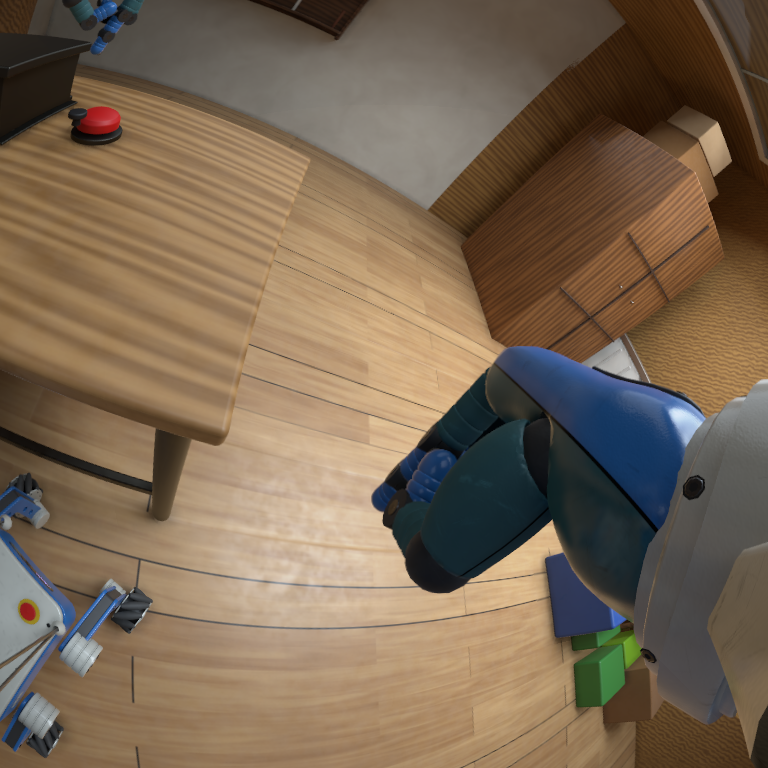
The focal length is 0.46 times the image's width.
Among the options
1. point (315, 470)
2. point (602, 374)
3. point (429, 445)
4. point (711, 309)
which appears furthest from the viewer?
point (711, 309)

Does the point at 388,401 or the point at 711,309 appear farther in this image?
the point at 711,309

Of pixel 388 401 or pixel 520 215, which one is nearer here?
pixel 388 401

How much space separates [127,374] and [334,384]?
1.163m

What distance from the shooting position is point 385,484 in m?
0.162

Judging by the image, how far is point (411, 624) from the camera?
1.074m

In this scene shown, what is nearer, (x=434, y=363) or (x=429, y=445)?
(x=429, y=445)

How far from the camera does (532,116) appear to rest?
244.9 centimetres

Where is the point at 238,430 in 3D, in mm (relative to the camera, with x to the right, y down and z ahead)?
(-482, 154, 1105)

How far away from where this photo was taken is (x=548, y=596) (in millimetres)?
1541

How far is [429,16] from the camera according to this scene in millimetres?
1737

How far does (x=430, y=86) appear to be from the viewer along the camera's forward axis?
90.05 inches

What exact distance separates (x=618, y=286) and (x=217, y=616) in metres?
2.890

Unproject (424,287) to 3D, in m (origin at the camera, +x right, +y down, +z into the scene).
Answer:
(0.278, -0.662, 2.370)

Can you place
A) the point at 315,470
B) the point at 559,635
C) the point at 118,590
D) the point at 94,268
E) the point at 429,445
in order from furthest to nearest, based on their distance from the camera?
the point at 559,635, the point at 315,470, the point at 118,590, the point at 94,268, the point at 429,445

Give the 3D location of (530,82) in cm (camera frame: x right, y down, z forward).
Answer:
(130.3, -268.1, 216.8)

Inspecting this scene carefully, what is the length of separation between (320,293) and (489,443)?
171.2cm

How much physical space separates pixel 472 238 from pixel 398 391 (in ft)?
7.293

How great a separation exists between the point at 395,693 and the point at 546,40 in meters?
4.318

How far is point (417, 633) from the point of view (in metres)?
1.064

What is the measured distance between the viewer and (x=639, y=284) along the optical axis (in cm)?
209.6

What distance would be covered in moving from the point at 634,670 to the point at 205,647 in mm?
2338

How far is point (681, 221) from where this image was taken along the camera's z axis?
1611 mm
